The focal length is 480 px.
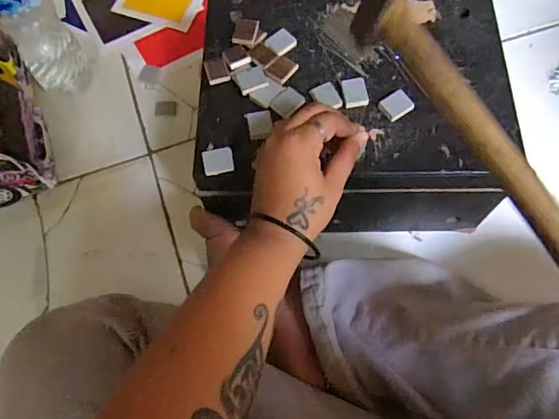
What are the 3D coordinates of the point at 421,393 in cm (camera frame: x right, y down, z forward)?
(11.6, 15.0, 38.9)

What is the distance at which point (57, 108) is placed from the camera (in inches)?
22.88

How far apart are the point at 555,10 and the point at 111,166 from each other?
60.5 centimetres

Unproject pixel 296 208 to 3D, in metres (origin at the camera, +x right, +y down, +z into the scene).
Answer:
(0.012, -0.001, 0.332)

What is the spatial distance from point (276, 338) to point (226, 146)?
172 mm

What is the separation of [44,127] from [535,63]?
0.598 metres

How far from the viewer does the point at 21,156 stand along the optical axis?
1.553 feet

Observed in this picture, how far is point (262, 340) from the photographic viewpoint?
0.293 metres

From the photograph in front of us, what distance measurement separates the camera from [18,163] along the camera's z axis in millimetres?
473

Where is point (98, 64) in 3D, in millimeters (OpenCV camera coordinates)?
(-233, -187, 612)

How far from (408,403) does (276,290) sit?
0.550 ft

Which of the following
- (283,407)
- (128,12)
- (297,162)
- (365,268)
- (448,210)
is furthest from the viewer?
(128,12)

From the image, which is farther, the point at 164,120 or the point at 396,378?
the point at 164,120

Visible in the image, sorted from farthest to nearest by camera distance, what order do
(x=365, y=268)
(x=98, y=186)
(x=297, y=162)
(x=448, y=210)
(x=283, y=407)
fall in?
(x=98, y=186) → (x=448, y=210) → (x=365, y=268) → (x=283, y=407) → (x=297, y=162)

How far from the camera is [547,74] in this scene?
58.5 cm

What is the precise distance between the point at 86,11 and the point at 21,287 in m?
0.383

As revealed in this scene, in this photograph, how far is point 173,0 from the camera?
2.140 feet

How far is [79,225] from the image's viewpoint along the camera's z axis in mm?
539

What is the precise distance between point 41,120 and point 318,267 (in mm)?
365

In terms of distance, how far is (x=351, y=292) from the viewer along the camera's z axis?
427 millimetres

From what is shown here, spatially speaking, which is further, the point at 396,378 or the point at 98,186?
the point at 98,186

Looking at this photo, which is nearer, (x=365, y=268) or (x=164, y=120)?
(x=365, y=268)

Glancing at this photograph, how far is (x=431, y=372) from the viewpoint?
389 mm
